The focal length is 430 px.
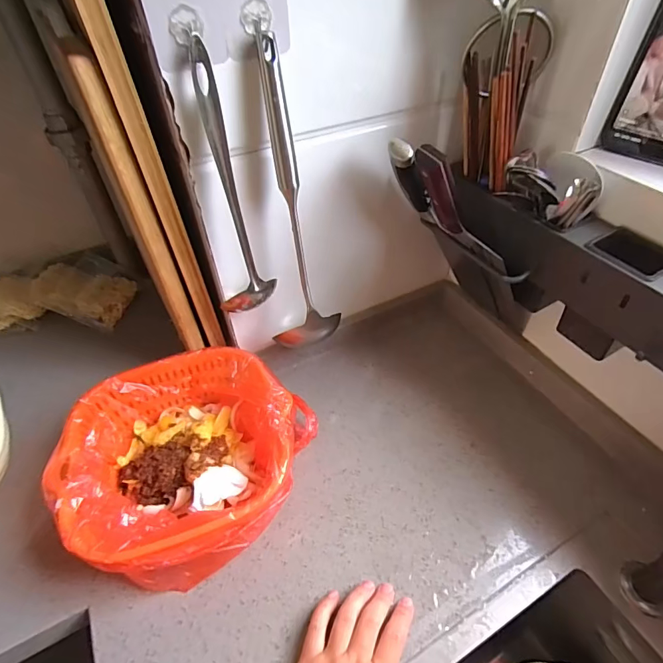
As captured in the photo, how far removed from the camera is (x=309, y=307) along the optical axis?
0.513 metres

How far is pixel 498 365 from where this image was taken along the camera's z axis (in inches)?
23.89

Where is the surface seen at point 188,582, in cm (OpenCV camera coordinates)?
(-14.4, 25.2, 42.8)

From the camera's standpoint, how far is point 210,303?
54.0 cm

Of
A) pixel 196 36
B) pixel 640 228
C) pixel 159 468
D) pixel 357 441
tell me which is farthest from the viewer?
pixel 357 441

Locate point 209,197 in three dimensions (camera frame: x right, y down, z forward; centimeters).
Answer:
(-12.3, -13.5, 43.1)

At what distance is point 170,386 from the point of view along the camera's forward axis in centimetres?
54.7

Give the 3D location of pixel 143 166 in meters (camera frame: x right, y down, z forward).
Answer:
(-0.178, -0.156, 0.403)

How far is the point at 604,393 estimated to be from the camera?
527 mm

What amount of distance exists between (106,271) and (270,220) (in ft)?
1.413

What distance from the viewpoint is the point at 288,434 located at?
17.77 inches

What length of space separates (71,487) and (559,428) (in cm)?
55.5

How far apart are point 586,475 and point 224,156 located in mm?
528

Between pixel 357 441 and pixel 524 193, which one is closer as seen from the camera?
pixel 524 193

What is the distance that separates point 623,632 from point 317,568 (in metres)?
0.305

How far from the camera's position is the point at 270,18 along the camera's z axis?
0.355 meters

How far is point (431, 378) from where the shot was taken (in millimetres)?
611

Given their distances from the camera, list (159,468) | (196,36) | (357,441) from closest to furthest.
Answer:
(196,36), (159,468), (357,441)

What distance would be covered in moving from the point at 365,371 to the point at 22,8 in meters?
0.632

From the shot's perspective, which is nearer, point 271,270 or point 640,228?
point 640,228

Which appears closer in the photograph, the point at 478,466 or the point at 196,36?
the point at 196,36

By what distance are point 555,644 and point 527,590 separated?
0.201m

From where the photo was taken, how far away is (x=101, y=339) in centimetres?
70.6
